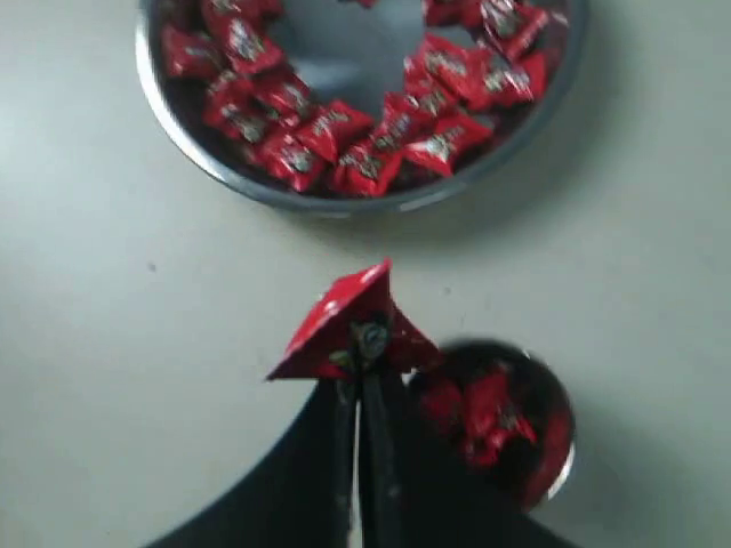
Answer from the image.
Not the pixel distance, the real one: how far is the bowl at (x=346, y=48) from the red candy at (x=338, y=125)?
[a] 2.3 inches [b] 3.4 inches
[a] 2.3 inches

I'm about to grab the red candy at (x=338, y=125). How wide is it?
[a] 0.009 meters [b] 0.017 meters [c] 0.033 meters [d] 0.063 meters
[c] 0.033 meters

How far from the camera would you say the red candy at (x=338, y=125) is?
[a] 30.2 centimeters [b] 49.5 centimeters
[a] 30.2 centimeters

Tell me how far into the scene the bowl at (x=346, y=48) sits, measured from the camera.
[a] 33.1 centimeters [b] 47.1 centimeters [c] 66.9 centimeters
[a] 33.1 centimeters

